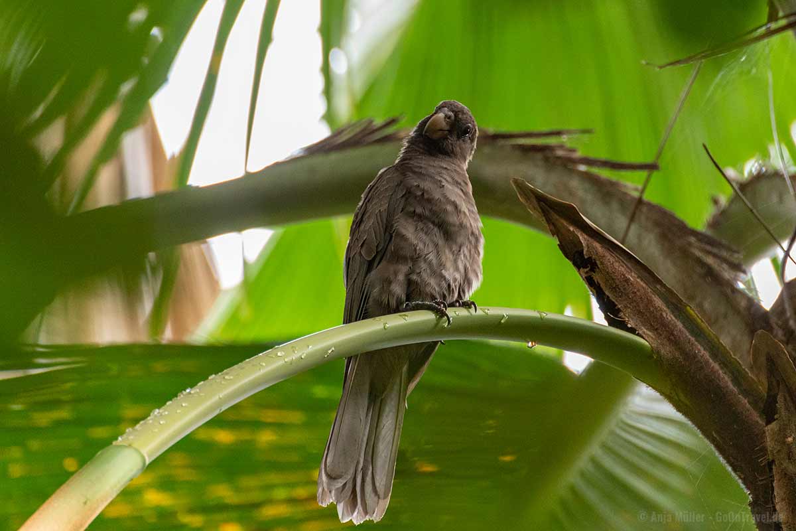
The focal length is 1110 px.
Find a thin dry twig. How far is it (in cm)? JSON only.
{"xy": [661, 147], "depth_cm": 88.3}
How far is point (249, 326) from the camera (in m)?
1.231
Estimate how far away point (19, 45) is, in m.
0.780
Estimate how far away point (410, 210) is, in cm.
99.0
